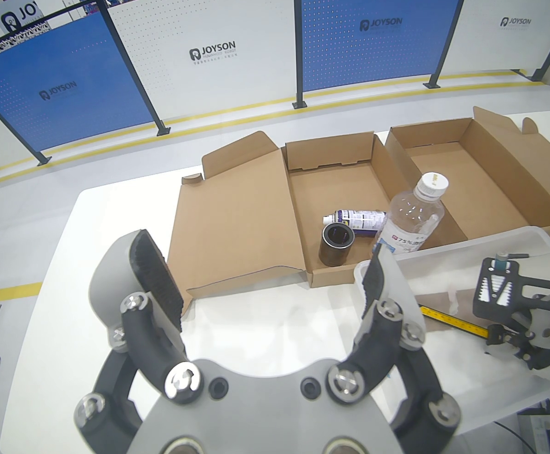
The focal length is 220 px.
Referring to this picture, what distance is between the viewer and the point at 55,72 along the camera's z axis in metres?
1.71

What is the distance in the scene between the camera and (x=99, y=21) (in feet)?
5.01

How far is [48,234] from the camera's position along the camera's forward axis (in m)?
1.59

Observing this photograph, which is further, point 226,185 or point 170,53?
point 170,53

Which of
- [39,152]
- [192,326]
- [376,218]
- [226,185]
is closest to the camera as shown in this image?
[192,326]

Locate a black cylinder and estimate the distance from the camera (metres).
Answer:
(337,245), 0.348 metres

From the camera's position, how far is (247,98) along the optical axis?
2.25 m

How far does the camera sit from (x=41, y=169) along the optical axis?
2.18 metres

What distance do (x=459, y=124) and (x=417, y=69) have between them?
2.41 metres

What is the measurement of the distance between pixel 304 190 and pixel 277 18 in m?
2.04

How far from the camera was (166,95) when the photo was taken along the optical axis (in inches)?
82.12

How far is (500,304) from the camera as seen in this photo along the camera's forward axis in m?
0.22

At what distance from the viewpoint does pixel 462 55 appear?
2.20 meters

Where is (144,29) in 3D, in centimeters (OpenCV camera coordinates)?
(-104.3, -158.7, 164.6)

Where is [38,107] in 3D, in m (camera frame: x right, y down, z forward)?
(-2.303, -1.173, 1.896)

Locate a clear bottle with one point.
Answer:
(416, 220)

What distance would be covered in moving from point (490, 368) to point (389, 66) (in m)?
2.74

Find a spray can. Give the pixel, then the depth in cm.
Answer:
(355, 220), 40.6 cm

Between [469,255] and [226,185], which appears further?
[226,185]

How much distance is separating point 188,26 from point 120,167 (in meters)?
1.35
